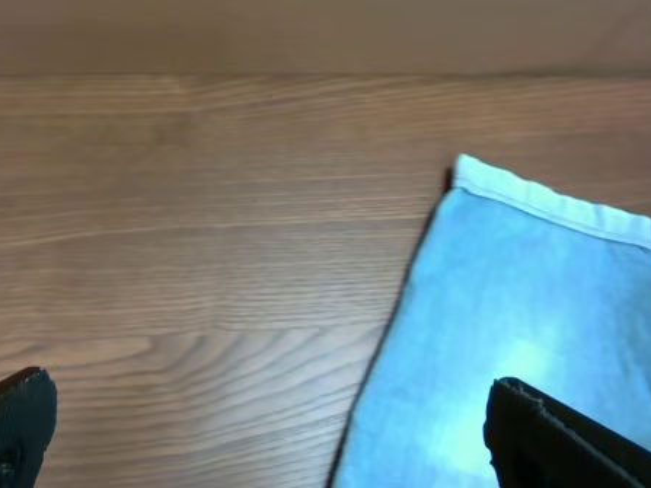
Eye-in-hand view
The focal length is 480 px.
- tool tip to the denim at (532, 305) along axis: 10.1in
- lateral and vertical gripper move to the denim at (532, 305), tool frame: Right: 8.6in / down: 6.4in
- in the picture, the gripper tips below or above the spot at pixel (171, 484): Above
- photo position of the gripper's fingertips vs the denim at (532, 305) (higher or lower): Lower
